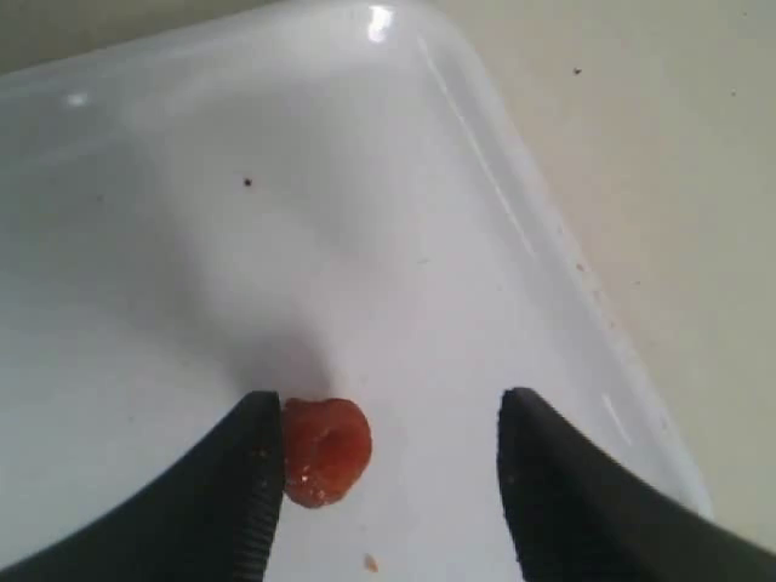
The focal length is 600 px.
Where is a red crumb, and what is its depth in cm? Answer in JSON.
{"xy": [327, 435], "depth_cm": 13.6}
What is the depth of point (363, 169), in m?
0.169
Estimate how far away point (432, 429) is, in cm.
15.9
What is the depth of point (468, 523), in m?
0.156
